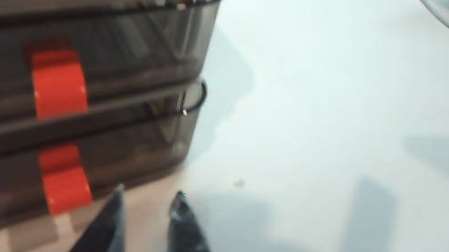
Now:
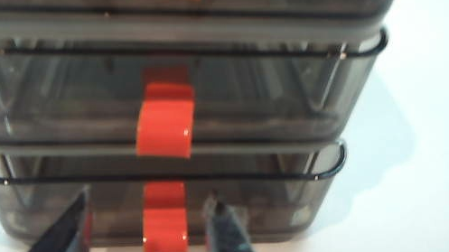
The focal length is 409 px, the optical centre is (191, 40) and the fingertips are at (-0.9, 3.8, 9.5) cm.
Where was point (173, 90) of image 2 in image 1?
[59, 57]
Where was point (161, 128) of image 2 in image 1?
[57, 92]
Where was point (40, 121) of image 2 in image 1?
out of view
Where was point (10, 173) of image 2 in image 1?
out of view
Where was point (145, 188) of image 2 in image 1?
[39, 156]
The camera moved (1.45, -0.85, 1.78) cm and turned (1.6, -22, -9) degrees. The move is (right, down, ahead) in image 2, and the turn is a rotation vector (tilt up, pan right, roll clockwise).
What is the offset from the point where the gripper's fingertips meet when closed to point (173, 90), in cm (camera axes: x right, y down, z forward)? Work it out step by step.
Same point in image 1: (59, 57)
Lens distortion: small
Without the rotation = (59, 57) rotated by (-1.6, 22, 9) degrees = (218, 60)
Disparity in x = 218 - 173 = 45 px
Pixels from centre = 218 - 191 = 27 px
Depth = (focal length × move right - pixels from centre × move ahead) / disparity = (409 × 1.45 - 27 × 1.78) / 45 = (593.05 - 48.06) / 45 = 544.99 / 45 = 12.1 cm
Right of the camera = (x - centre x) × depth / focal length = (173 - 191) × 12.1 / 409 = -0.5 cm
Down from the camera = (y - centre y) × depth / focal length = (90 - 40) × 12.1 / 409 = 1.5 cm
Offset = (right, down, depth) - fingertips = (-0.5, 1.5, 12.1) - (-0.9, 3.8, 9.5) = (0.4, -2.3, 2.6) cm
Between the fingers? no
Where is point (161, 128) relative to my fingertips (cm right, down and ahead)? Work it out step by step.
Same point in image 1: (57, 92)
Lens distortion: small
Without the rotation = (57, 92) rotated by (-1.6, 22, 9) degrees = (211, 92)
Disparity in x = 211 - 161 = 50 px
Pixels from centre = 211 - 191 = 20 px
Depth = (focal length × move right - pixels from centre × move ahead) / disparity = (409 × 1.45 - 20 × 1.78) / 50 = (593.05 - 35.6) / 50 = 557.45 / 50 = 11.1 cm
Right of the camera = (x - centre x) × depth / focal length = (161 - 191) × 11.1 / 409 = -0.8 cm
Down from the camera = (y - centre y) × depth / focal length = (128 - 40) × 11.1 / 409 = 2.4 cm
Offset = (right, down, depth) - fingertips = (-0.8, 2.4, 11.1) - (-0.9, 3.8, 9.5) = (0.1, -1.4, 1.6) cm
Between the fingers? no
